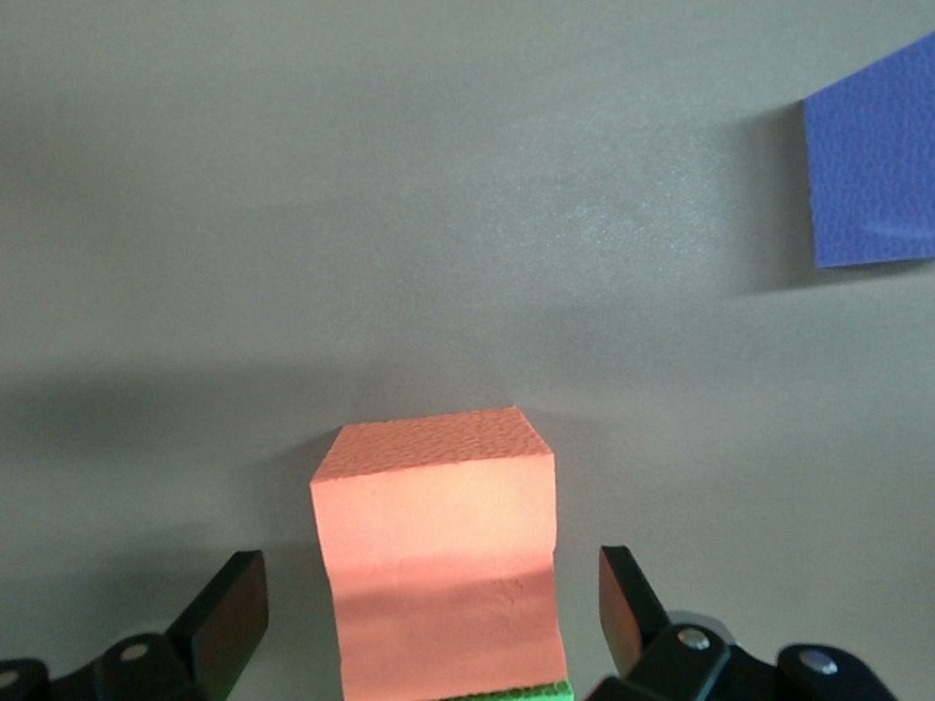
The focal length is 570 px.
1. Suppose I mirror this picture across its vertical axis. Would the purple block near (871, 120) then appear on the left or right?
left
2. If a sideways scanning beam hits the purple block near (871, 120) after the orange block near (436, 504), is it travelling toward the right or left?
right
